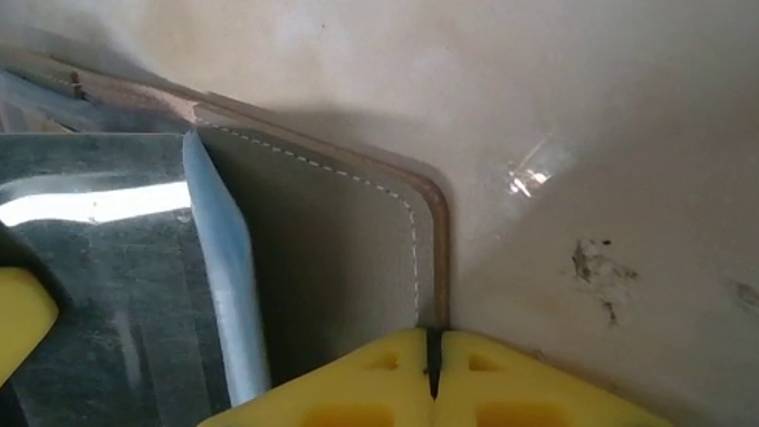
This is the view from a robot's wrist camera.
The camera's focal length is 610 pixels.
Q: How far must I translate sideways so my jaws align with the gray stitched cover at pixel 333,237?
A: 0.017 metres left
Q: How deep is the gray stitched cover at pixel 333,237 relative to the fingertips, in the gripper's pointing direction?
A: approximately 0.013 metres
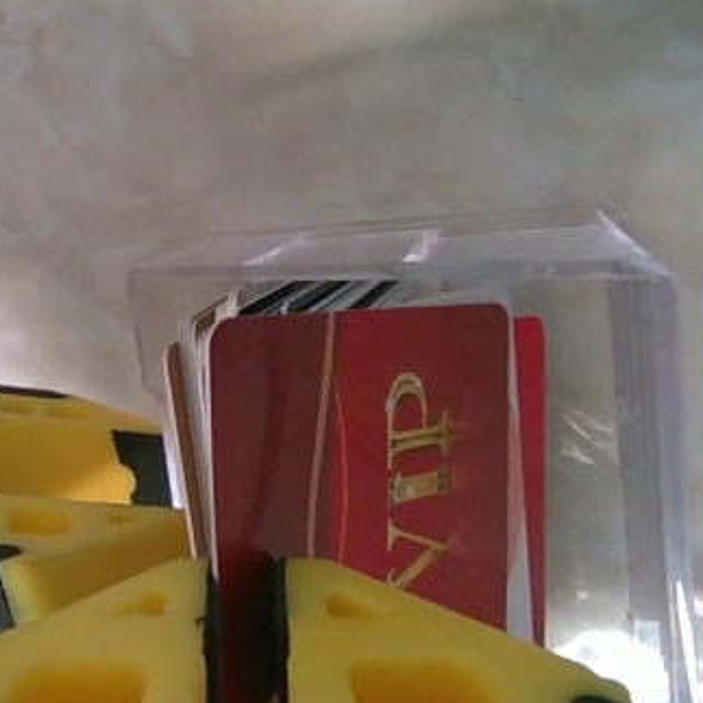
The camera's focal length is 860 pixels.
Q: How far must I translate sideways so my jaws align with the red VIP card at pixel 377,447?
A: 0.017 metres right
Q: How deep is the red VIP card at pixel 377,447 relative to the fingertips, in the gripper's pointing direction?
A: approximately 0.023 metres
